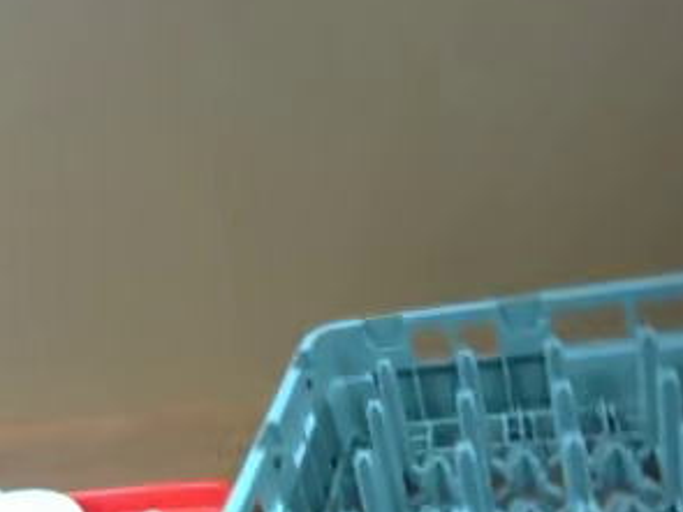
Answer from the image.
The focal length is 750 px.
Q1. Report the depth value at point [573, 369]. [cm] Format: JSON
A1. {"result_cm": 52.1}

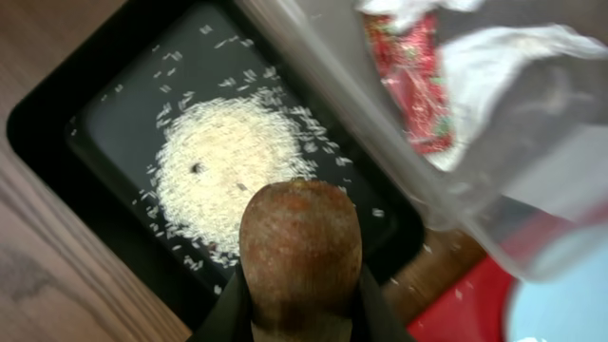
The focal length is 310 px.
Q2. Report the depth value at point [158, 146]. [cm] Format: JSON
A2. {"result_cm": 25.5}

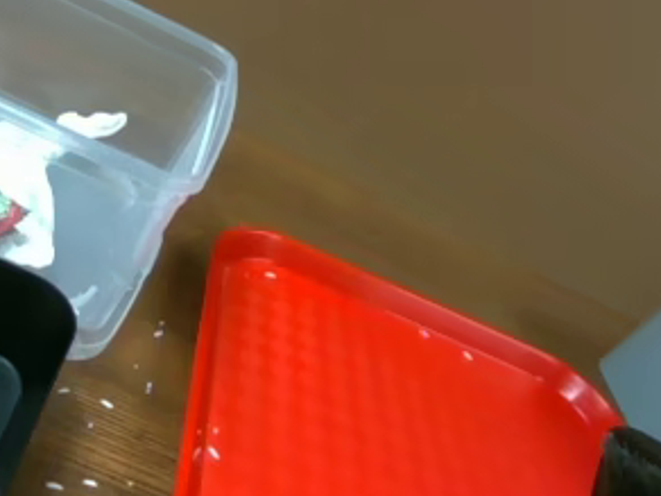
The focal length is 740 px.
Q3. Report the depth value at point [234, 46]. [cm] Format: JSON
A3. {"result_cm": 58.6}

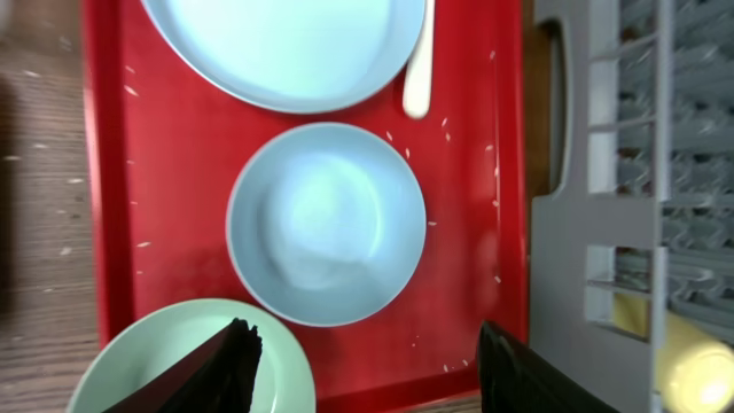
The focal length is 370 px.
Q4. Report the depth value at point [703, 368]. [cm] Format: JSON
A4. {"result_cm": 24.0}

